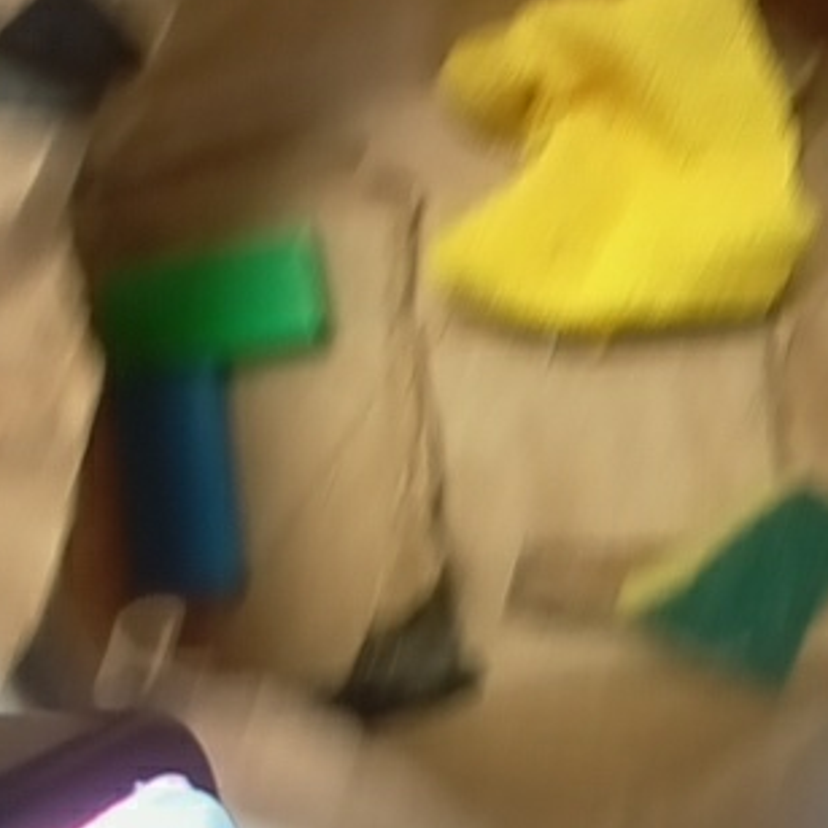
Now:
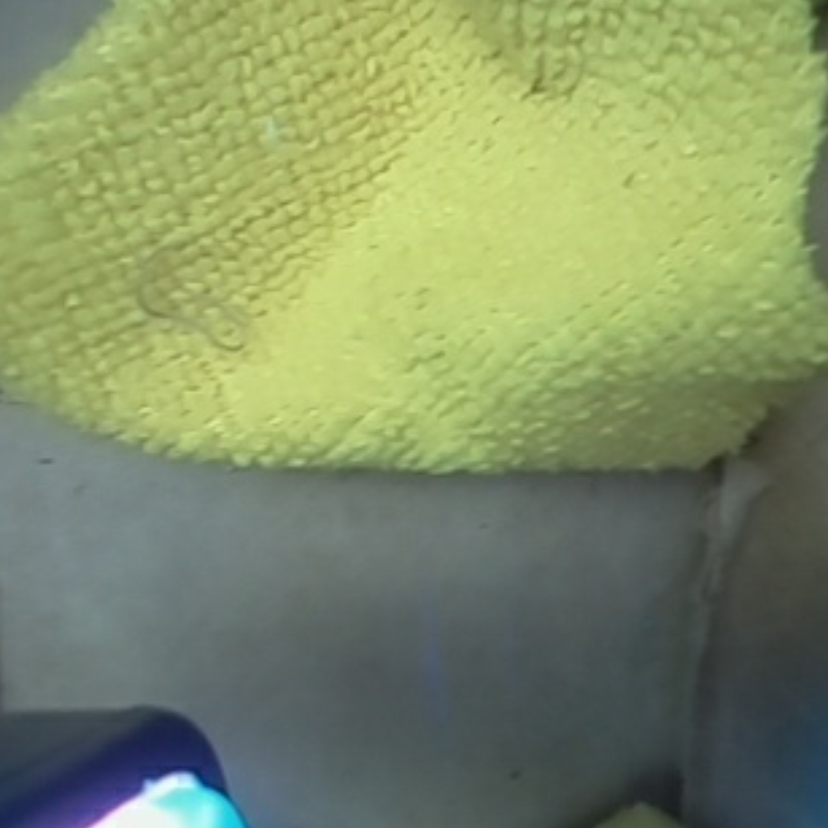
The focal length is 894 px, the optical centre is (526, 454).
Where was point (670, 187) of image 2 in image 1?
[743, 186]
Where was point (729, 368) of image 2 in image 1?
[776, 244]
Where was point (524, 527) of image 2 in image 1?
[690, 367]
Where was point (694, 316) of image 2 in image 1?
[761, 226]
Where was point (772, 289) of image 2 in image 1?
[786, 211]
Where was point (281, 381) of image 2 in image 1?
[601, 285]
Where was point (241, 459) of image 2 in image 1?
[588, 318]
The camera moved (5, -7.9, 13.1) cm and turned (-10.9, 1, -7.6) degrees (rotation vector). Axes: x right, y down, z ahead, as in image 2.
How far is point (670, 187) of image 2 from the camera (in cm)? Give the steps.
In image 1: (743, 186)
Lens distortion: small
Corrected for the turn = (743, 186) rotated by (10.9, -1, 7.6) degrees = (790, 23)
Parallax in y = 23 - 187 = -164 px
Pixels from centre = 23 - 454 = -431 px
Depth = (focal length * move down - pixels from centre * move ahead) / parallax = (894 * (-7.9) - (-431) * 13.1) / (-164) = (-7062.6 - (-5646.1)) / (-164) = -1416.5 / (-164) = 8.6 cm
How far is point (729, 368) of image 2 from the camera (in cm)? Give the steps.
In image 1: (776, 244)
Lens distortion: small
Corrected for the turn = (776, 244) rotated by (10.9, -1, 7.6) degrees = (813, 93)
Parallax in y = 93 - 368 = -275 px
Pixels from centre = 93 - 454 = -361 px
Depth = (focal length * move down - pixels from centre * move ahead) / parallax = (894 * (-7.9) - (-361) * 13.1) / (-275) = (-7062.6 - (-4729.1)) / (-275) = -2333.5 / (-275) = 8.5 cm
